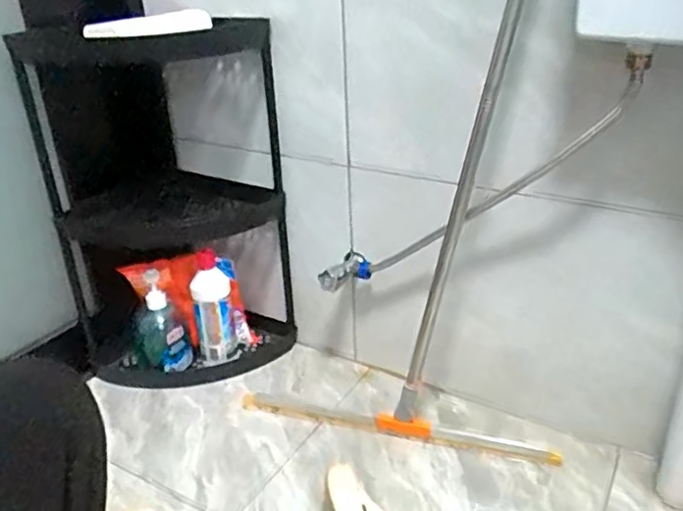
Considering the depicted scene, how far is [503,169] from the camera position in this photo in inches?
30.84

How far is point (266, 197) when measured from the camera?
102.2 cm

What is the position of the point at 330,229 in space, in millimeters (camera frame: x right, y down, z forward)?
(-18, -42, 975)

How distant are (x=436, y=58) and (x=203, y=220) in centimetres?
49.7

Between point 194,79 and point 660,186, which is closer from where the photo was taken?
point 660,186

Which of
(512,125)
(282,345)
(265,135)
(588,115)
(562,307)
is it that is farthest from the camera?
(282,345)

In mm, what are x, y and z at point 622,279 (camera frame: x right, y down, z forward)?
(363, 30, 782)

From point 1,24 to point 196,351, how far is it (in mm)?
570

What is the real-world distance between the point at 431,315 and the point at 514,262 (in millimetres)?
150

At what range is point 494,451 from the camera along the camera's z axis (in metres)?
0.858

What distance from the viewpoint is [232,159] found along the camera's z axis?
1.025 metres

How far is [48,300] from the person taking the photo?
37.98 inches

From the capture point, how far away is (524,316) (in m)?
0.881

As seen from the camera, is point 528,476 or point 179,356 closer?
point 528,476

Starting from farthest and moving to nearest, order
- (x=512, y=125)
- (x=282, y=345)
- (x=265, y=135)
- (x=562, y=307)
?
1. (x=282, y=345)
2. (x=265, y=135)
3. (x=562, y=307)
4. (x=512, y=125)

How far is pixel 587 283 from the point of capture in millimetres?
812

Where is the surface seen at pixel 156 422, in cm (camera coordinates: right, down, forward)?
(-29.1, 26.2, 97.4)

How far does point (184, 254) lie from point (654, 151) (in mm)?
750

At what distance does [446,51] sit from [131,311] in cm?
68.1

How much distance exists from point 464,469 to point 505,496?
2.95 inches

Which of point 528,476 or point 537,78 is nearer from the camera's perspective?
point 537,78

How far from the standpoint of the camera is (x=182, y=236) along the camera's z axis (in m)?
1.077

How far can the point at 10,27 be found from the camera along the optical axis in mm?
832
